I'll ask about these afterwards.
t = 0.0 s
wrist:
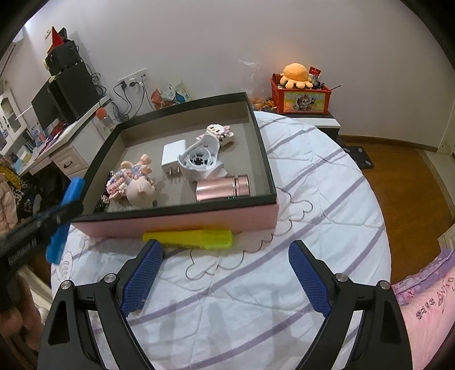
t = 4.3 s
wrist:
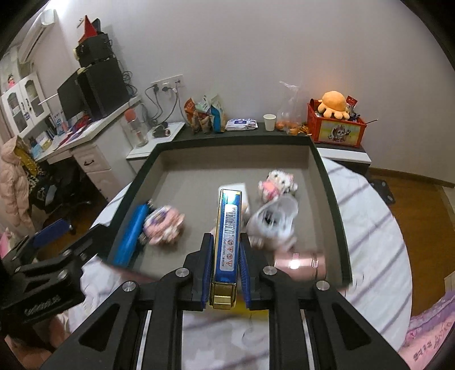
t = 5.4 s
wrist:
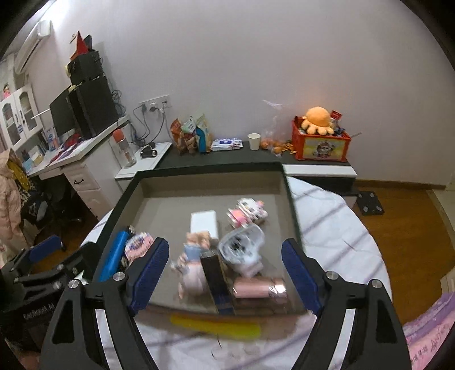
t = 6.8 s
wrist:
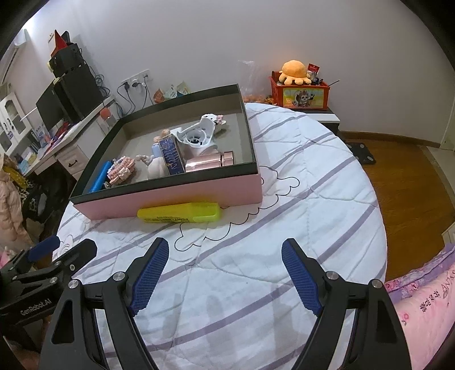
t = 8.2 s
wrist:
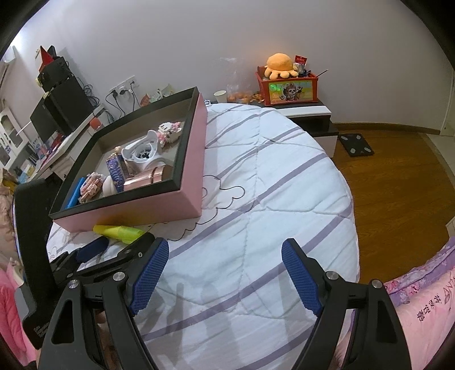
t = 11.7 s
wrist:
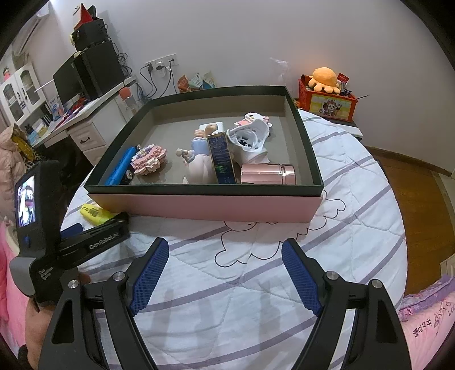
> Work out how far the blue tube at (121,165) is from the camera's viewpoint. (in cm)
23.4
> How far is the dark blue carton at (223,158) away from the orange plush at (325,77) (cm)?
92.9
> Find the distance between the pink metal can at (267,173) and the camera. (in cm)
15.7
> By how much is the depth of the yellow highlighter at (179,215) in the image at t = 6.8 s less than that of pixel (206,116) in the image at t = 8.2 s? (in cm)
10.5
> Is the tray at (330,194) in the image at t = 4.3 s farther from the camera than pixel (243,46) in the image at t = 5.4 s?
Nope
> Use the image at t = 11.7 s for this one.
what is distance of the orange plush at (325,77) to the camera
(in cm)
66.0
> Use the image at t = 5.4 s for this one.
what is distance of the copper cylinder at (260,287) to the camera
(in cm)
15.4
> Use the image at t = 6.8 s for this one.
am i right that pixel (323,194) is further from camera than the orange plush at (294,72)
Nope
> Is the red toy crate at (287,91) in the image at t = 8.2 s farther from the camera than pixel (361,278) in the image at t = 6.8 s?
Yep
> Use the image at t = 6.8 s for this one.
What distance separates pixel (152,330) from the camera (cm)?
12.4
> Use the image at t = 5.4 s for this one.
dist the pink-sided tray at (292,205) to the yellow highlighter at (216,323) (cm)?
17.4
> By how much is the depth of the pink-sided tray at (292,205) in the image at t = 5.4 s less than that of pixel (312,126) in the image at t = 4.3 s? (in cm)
62.9
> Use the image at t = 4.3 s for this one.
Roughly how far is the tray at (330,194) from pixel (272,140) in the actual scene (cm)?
13.5
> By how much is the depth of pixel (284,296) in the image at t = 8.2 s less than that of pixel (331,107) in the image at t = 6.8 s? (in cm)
90.6
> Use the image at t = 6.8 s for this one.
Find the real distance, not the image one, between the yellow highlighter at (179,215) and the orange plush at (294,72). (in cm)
97.4
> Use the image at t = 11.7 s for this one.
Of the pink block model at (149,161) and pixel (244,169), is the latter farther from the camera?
Nope
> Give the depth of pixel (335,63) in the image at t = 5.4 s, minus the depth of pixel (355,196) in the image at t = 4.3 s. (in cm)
42.6
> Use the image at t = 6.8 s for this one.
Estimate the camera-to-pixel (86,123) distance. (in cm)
77.4
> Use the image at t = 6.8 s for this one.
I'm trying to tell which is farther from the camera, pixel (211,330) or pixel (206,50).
pixel (206,50)
